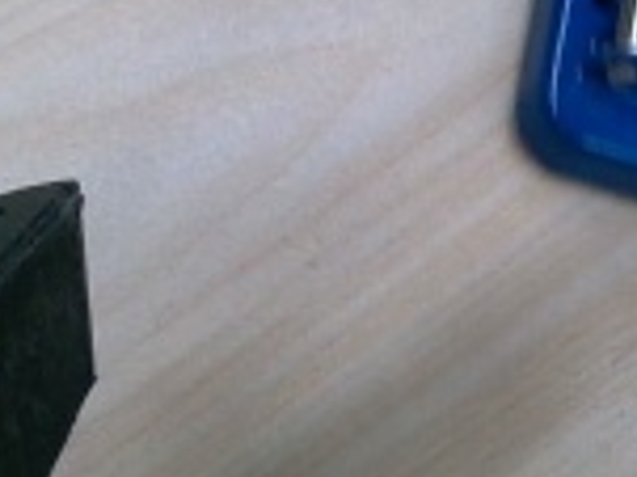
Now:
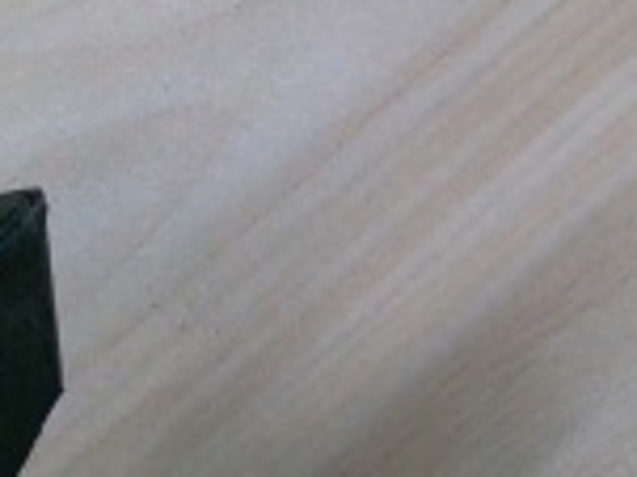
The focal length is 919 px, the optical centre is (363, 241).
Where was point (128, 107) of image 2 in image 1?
[273, 40]
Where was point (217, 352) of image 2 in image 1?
[347, 290]
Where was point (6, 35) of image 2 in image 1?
out of view
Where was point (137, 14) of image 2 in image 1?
out of view
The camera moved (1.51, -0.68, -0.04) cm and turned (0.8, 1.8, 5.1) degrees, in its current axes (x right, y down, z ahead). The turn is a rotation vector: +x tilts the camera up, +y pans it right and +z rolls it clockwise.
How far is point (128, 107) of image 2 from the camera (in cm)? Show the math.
Match in image 1: (273, 40)
Lens distortion: small
With the camera's turn undone = (273, 40) rotated by (-0.8, -1.8, -5.1) degrees = (227, 63)
Disparity in x = 227 - 128 = 99 px
Pixels from centre = 227 - 363 = -136 px
Depth = (focal length · move right - pixels from centre · move ahead) / disparity = (919 · 1.51 - (-136) · (-0.04)) / 99 = (1387.69 - 5.44) / 99 = 1382.25 / 99 = 14.0 cm
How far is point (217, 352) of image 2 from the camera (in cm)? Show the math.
Match in image 1: (347, 290)
Lens distortion: small
With the camera's turn undone = (347, 290) rotated by (-0.8, -1.8, -5.1) degrees = (323, 305)
Disparity in x = 323 - 217 = 106 px
Pixels from centre = 323 - 363 = -40 px
Depth = (focal length · move right - pixels from centre · move ahead) / disparity = (919 · 1.51 - (-40) · (-0.04)) / 106 = (1387.69 - 1.6) / 106 = 1386.09 / 106 = 13.1 cm
